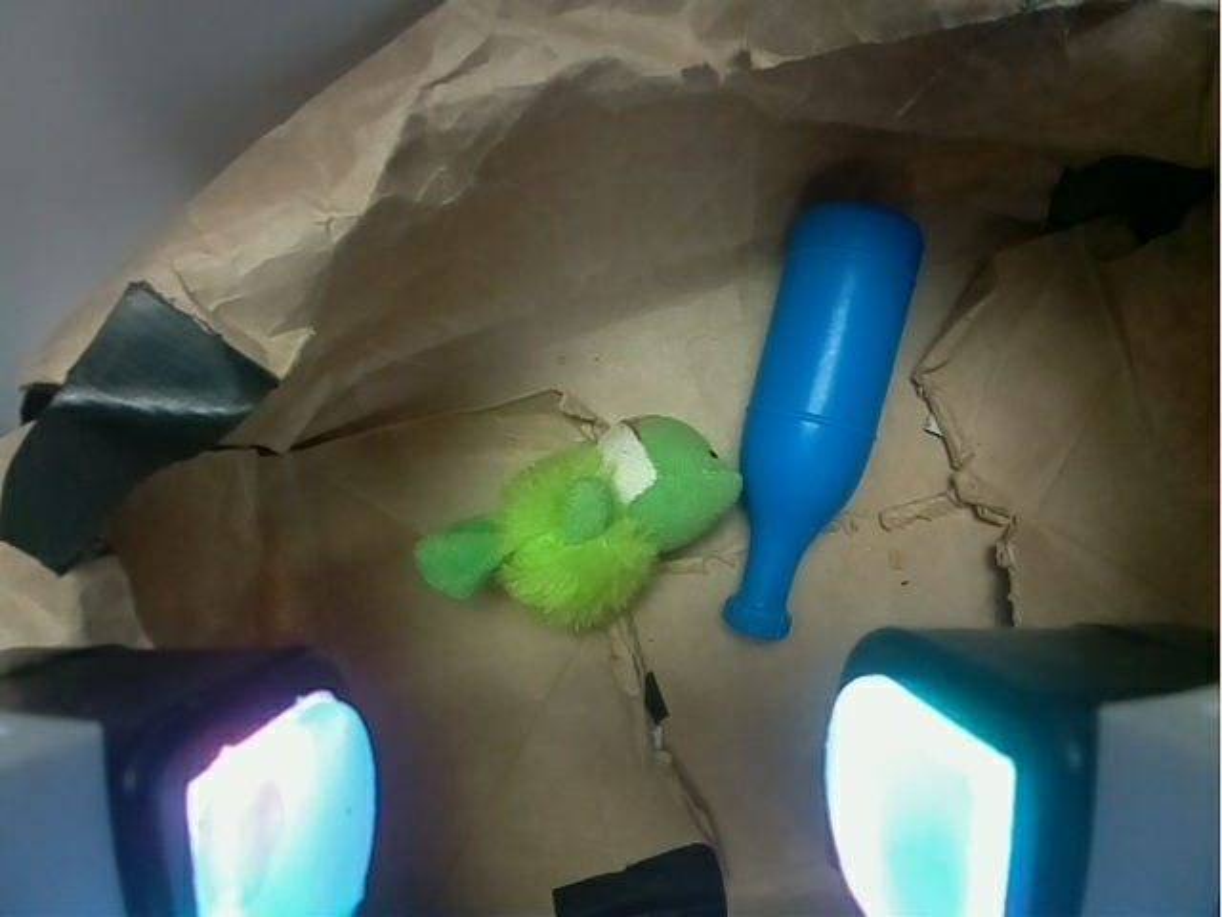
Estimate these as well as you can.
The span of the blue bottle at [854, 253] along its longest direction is 0.114 m.
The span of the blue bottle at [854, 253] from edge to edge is 0.032 m.
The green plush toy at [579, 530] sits 0.145 m from the camera.
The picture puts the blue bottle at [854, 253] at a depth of 0.153 m.
